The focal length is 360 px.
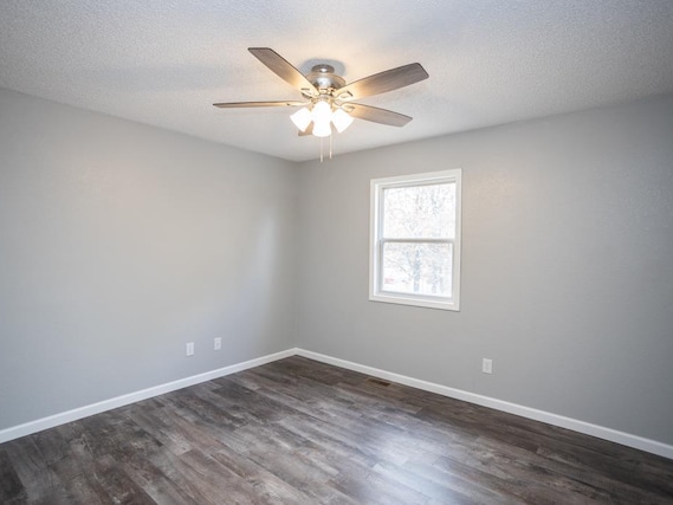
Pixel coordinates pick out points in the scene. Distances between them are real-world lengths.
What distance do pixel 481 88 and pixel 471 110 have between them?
1.32 ft

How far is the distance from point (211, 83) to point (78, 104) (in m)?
1.24

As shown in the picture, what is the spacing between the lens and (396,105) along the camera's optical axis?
274cm

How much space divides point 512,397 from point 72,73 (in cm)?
408

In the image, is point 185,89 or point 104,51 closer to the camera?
point 104,51

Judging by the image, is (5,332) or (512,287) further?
(512,287)

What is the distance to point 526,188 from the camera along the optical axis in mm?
3065

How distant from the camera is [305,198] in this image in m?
4.61

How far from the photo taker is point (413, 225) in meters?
3.83

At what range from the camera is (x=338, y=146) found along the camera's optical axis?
153 inches

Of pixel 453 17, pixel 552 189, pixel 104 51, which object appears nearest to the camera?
pixel 453 17

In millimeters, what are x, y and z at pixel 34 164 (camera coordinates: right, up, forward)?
(-2237, 649, 2618)

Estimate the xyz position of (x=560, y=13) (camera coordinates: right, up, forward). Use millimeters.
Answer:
(1009, 1080, 1656)

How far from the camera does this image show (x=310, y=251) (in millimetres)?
4552

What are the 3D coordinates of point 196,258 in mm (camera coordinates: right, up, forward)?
(-1422, -60, 3635)

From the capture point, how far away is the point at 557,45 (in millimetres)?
1904

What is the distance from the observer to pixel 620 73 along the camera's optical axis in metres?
2.21

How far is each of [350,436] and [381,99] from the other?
2.49 m

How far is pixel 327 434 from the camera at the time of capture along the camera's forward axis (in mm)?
2704

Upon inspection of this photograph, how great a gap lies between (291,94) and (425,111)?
1.07 metres

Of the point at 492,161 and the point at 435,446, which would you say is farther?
the point at 492,161

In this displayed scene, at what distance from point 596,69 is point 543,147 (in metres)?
0.87

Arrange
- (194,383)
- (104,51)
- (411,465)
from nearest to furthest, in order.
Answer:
(104,51)
(411,465)
(194,383)
